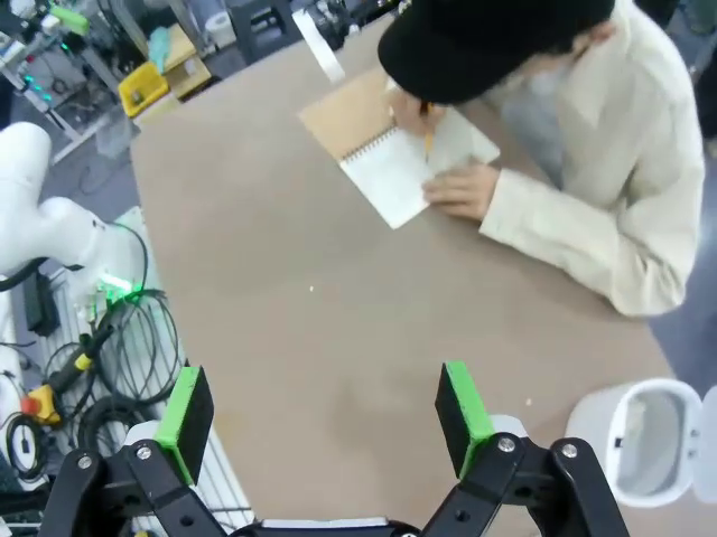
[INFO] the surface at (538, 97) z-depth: 549 mm
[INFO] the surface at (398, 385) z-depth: 496 mm
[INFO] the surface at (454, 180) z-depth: 525 mm
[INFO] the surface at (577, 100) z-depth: 441 mm
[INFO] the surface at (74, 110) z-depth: 2091 mm
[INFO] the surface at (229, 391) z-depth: 523 mm
